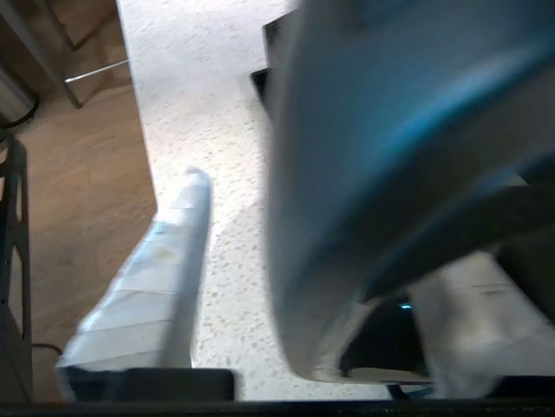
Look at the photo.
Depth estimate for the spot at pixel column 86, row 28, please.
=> Roughly 165.4 centimeters
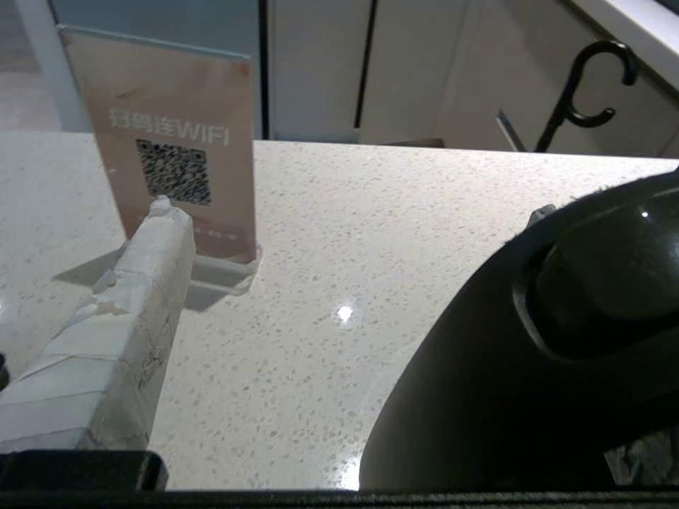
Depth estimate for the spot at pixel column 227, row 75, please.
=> Roughly 22.9 centimeters
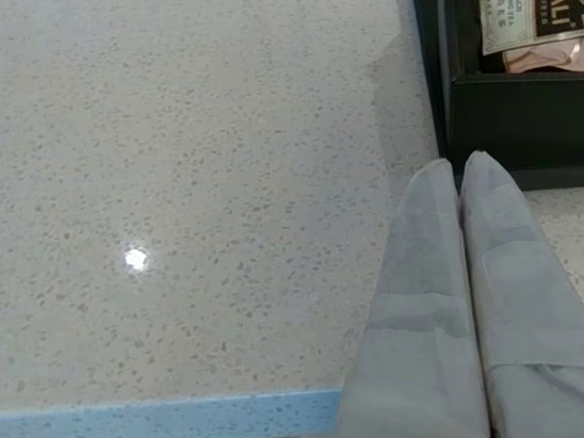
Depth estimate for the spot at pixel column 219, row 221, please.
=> Roughly 37.8 centimeters
